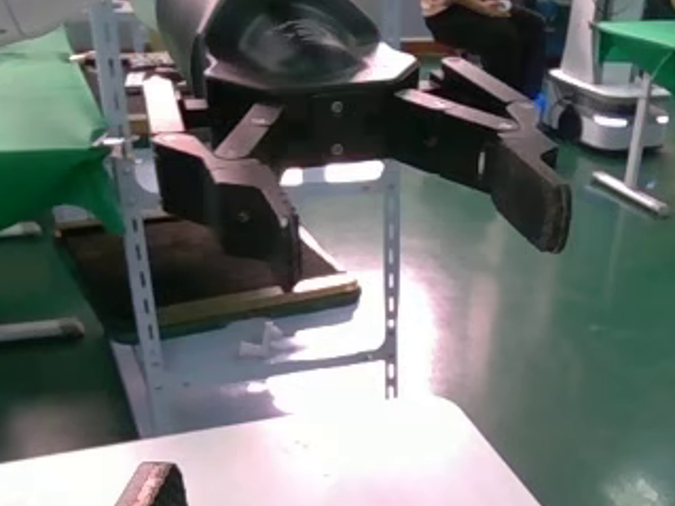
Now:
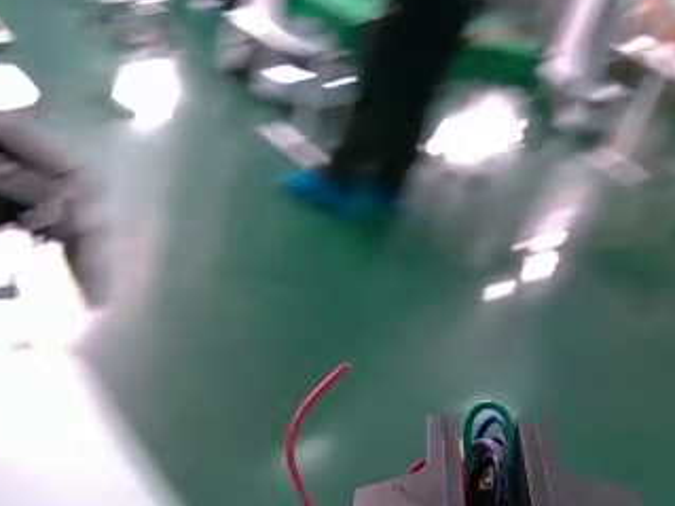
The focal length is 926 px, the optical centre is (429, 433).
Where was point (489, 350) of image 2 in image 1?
out of view
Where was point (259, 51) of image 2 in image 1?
[573, 108]
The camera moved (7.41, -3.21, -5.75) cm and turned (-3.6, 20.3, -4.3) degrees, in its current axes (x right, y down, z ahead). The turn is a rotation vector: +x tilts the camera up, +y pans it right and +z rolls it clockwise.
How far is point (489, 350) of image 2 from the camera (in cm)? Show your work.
Same point in image 1: out of view, so can't triangulate
Estimated depth ≈ 277.8 cm
